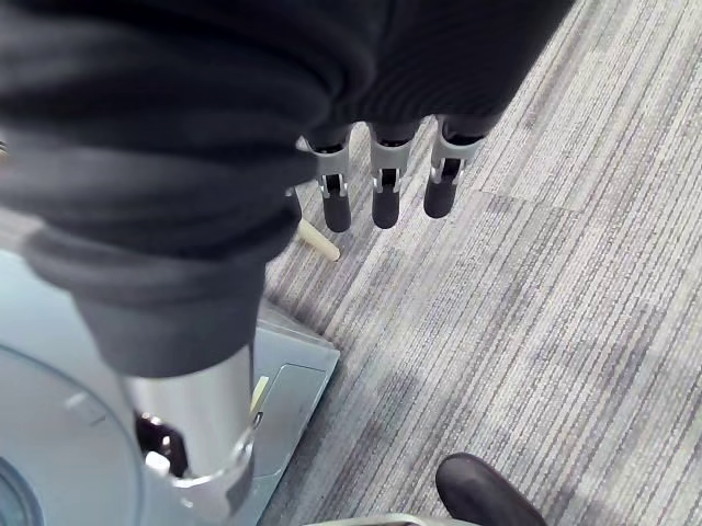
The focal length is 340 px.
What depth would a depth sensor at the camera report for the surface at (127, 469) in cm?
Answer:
27.0
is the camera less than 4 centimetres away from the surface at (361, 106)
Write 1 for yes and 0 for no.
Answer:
0
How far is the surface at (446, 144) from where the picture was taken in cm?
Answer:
13.1
